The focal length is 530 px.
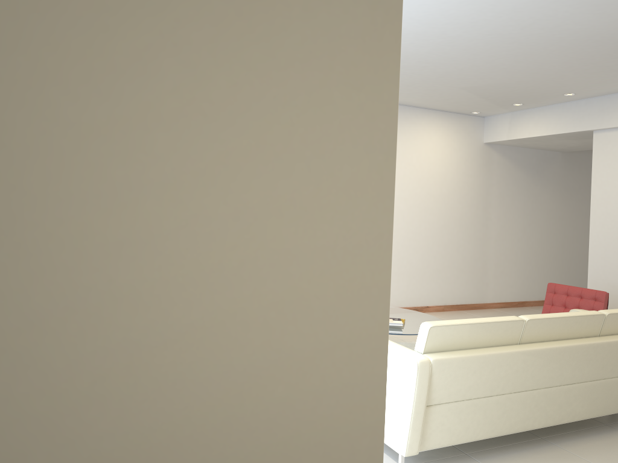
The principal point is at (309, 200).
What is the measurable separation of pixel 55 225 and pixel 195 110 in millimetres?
290

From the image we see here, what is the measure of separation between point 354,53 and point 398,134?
7.23m

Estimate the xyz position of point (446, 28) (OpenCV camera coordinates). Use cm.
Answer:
(121, -151, 469)

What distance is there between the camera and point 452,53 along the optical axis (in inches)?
214

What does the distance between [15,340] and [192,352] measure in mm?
270

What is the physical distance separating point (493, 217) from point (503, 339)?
590 cm

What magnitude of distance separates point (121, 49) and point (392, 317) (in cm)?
536

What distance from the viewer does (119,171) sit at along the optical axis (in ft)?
2.82

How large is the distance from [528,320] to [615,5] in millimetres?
2486

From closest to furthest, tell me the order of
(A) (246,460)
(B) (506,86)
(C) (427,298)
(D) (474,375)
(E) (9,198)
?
(E) (9,198) < (A) (246,460) < (D) (474,375) < (B) (506,86) < (C) (427,298)

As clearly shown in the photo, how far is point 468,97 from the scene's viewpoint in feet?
24.4

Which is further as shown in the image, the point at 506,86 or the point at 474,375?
the point at 506,86

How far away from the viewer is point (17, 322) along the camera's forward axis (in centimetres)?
80

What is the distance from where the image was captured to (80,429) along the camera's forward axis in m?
0.84

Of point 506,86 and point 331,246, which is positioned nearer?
point 331,246

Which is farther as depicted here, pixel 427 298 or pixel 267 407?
pixel 427 298

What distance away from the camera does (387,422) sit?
128 inches

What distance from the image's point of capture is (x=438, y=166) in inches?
333

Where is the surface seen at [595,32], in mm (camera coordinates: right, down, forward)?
(2476, -1452, 4619)

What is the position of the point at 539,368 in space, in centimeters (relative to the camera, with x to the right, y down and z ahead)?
(149, 109, 346)

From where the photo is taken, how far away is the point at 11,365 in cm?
79

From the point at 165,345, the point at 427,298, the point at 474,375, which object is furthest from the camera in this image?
the point at 427,298

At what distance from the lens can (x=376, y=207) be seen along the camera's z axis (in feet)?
3.51
